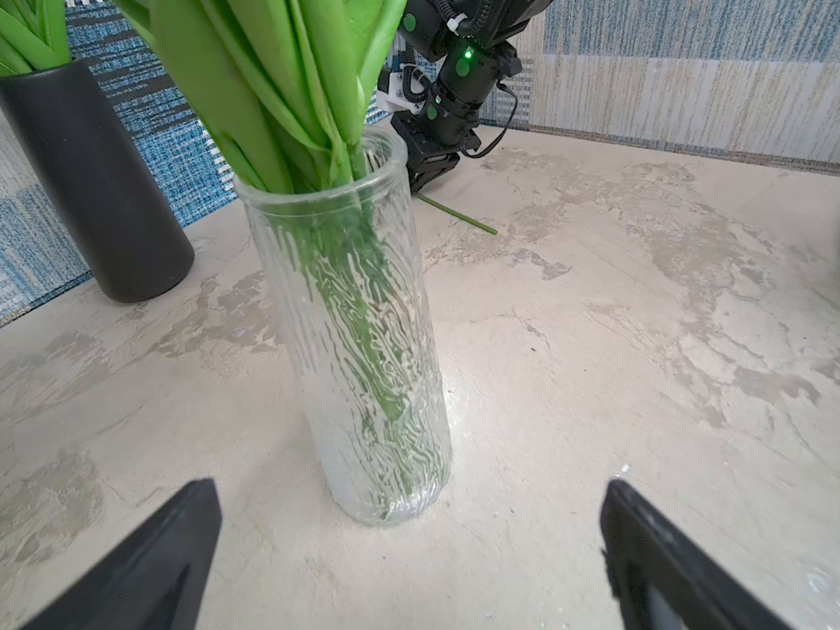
Can you see if the black vase is left of the fingertips? Yes or no?
Yes.
How much reach is still needed along the approach axis to get level with the black vase?
0.310 m.
